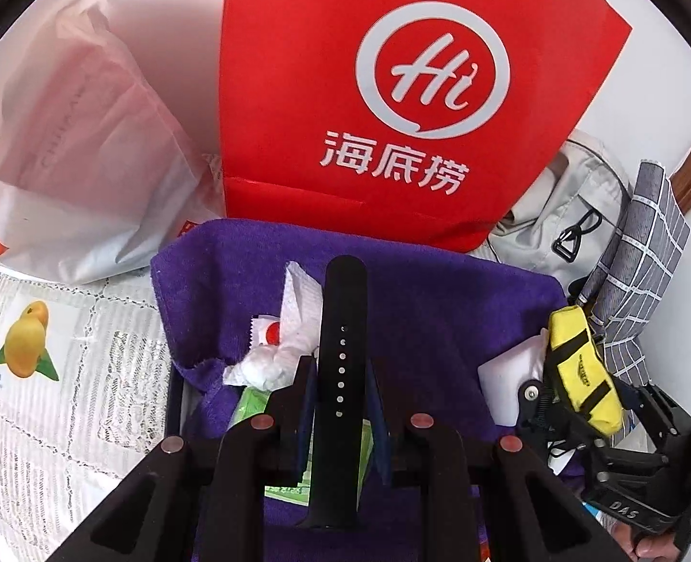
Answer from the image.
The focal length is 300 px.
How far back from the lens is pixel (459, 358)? 21.1 centimeters
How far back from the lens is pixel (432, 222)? 21.9 centimeters
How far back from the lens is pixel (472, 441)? 7.1 centimeters
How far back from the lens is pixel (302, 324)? 17.5 centimeters
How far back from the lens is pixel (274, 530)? 11.7 centimeters
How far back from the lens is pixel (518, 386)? 17.1 centimeters
